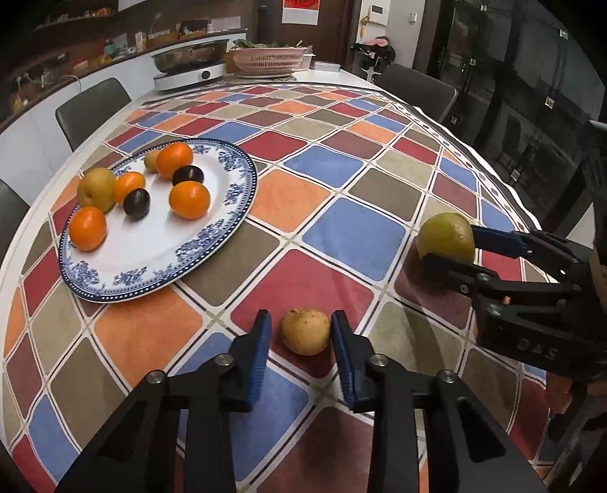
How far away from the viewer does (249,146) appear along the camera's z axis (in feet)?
0.835

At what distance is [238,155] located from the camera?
21.7 cm

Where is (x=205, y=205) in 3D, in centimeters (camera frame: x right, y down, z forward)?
(-7.4, -4.0, 16.6)

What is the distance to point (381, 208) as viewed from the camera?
7.95 inches

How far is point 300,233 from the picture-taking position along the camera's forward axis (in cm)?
17.5

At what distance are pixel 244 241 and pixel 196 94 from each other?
0.541 metres

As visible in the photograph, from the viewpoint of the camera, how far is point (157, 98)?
18.60 inches

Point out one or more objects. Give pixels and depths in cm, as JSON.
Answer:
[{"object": "small yellow-brown pear", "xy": [305, 331], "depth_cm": 11.0}, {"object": "blue-and-white plate", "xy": [197, 242], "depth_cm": 15.0}]

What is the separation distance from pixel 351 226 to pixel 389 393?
0.142 m

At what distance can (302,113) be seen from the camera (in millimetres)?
341

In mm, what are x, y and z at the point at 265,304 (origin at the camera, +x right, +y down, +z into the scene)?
(-22, 29, 139)

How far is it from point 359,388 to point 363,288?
3.45 inches

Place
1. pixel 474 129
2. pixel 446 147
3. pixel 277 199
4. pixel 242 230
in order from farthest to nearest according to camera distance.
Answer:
pixel 474 129
pixel 446 147
pixel 277 199
pixel 242 230

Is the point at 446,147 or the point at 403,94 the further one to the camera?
the point at 403,94

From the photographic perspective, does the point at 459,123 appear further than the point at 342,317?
Yes

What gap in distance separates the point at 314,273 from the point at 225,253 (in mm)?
64

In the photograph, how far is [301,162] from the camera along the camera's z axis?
0.779ft

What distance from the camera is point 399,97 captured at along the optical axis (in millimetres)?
580
